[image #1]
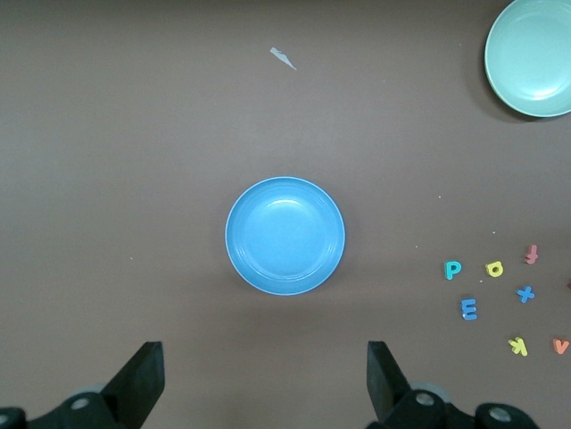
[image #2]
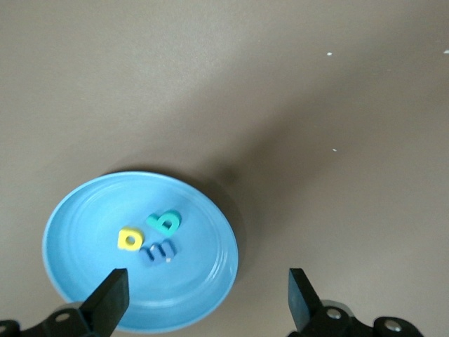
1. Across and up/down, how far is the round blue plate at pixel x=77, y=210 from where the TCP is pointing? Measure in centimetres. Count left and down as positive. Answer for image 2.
(13.8, -1.5)
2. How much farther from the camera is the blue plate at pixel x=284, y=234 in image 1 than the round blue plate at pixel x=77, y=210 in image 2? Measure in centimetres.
32.0
